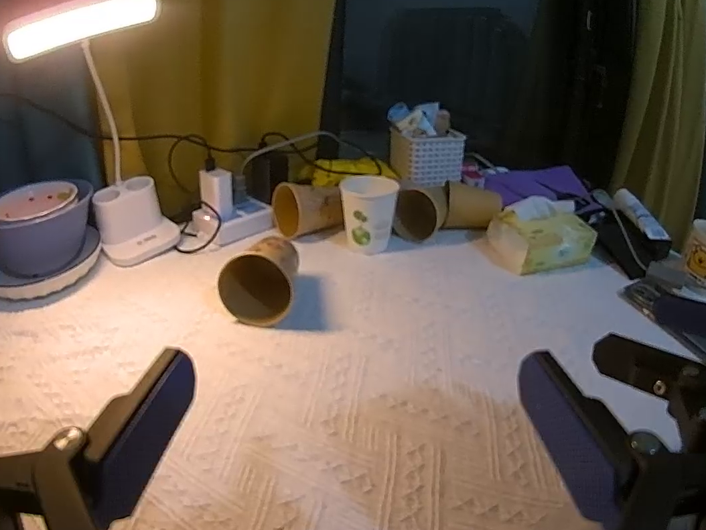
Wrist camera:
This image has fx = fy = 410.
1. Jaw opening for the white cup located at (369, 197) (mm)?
60
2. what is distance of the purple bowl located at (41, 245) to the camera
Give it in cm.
35.1
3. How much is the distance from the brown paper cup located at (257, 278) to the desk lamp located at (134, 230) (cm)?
20.7
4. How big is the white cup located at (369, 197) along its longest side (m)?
0.099
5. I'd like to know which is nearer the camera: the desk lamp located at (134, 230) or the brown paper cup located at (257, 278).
brown paper cup
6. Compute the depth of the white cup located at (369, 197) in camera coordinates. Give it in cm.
46.8
